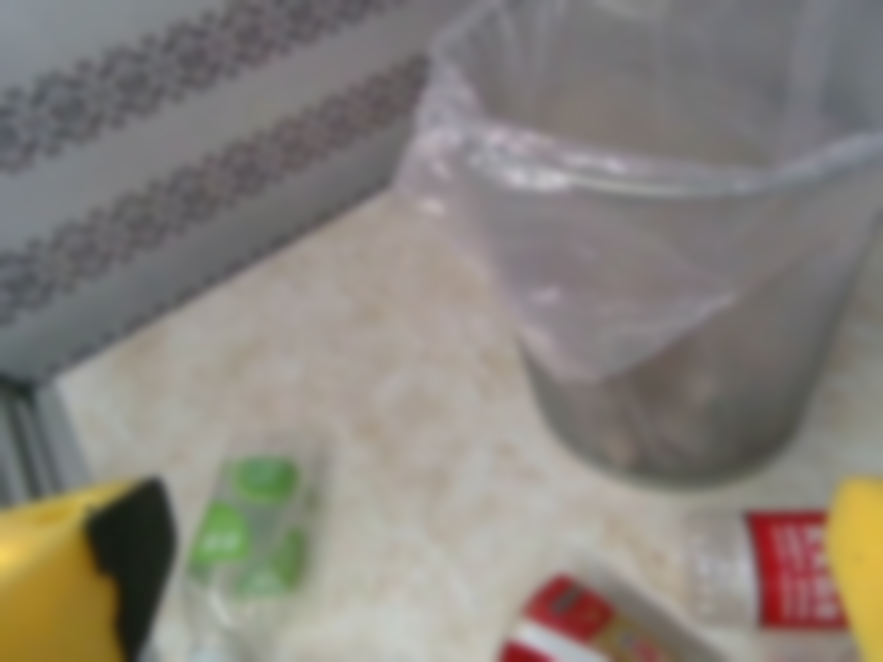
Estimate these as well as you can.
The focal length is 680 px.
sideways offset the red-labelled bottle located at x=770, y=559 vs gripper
15.0 centimeters right
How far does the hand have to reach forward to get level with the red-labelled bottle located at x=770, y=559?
18.7 centimeters
